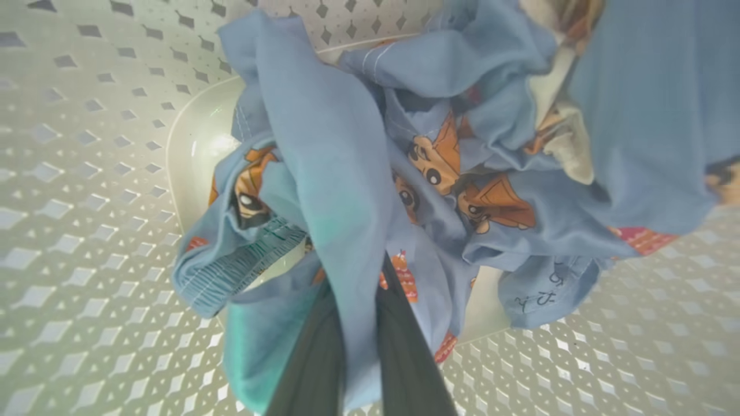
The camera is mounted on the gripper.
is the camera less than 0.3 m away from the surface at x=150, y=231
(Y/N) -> Y
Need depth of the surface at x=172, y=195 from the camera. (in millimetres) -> 143 mm from the camera.
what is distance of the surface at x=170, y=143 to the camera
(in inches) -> I'd say 5.4 in.
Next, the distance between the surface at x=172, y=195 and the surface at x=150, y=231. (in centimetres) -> About 2.0 cm, straight-line.
